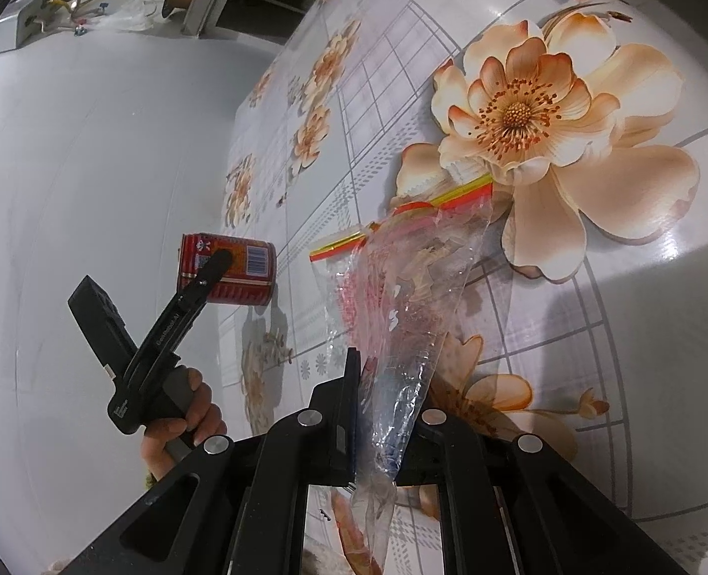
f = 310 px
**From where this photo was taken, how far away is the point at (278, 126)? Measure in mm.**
roughly 368 mm

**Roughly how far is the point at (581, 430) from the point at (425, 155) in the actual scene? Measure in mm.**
roughly 124 mm

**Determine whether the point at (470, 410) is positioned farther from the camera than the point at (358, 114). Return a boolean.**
false

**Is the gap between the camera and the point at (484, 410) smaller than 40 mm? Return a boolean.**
false

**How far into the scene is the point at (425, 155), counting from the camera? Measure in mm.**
roughly 128 mm

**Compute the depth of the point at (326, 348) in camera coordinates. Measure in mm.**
roughly 194 mm

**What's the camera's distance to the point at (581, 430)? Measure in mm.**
roughly 62 mm

